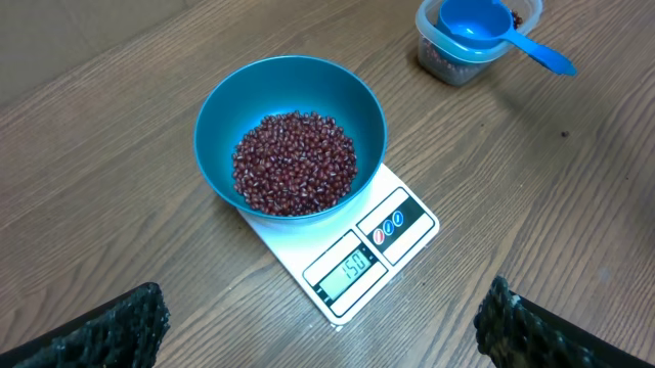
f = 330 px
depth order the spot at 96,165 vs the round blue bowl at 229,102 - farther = the spot at 96,165
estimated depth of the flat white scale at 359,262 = 12.9 inches
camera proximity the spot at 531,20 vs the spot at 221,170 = the spot at 221,170
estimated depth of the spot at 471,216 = 14.6 inches
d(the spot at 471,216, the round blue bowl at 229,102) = 11.2 inches
